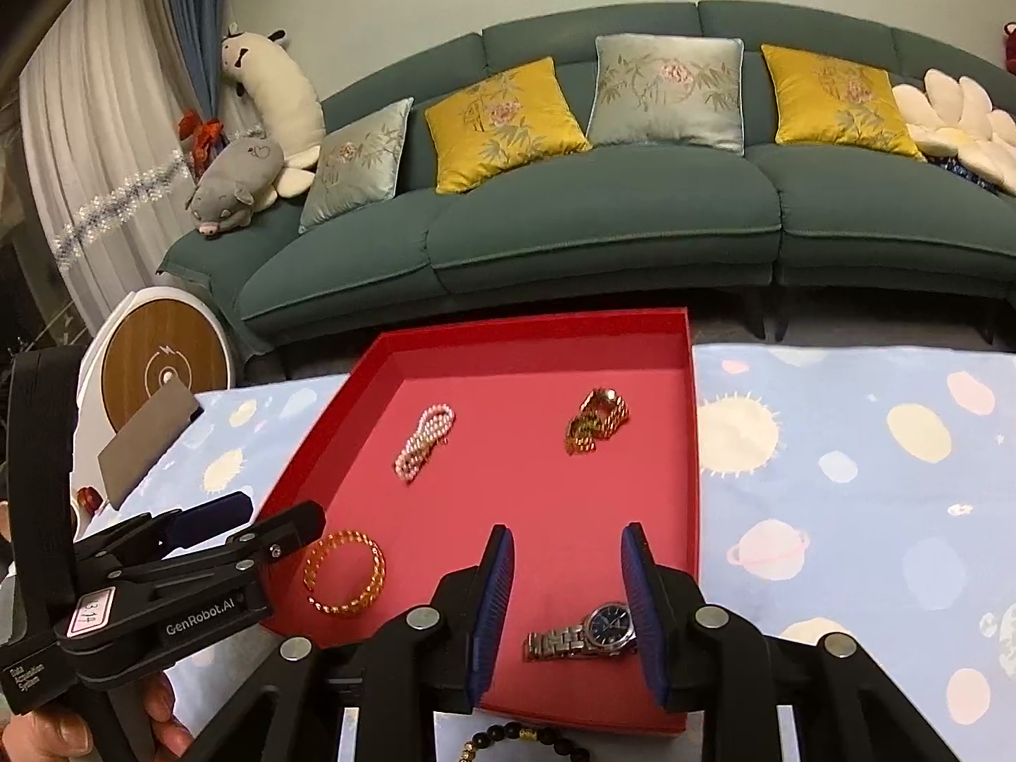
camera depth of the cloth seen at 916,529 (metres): 0.170
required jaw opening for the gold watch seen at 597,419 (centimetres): 2.7
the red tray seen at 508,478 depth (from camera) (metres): 0.260
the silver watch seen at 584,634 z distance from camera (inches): 6.6
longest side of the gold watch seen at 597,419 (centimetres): 4.6
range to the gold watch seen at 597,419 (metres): 0.264
